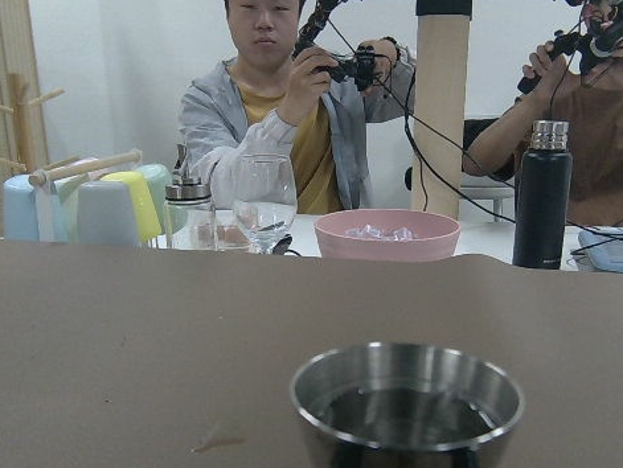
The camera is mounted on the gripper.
viewer distance to the spot at pixel 462,82:
115.7cm
the spot at pixel 437,394 depth:
14.0cm
the spot at pixel 44,266 camera range:
61.7cm
the spot at pixel 103,171 z-depth:
86.0cm
3D dist the spot at pixel 44,266 to the spot at pixel 581,54:
100.8cm
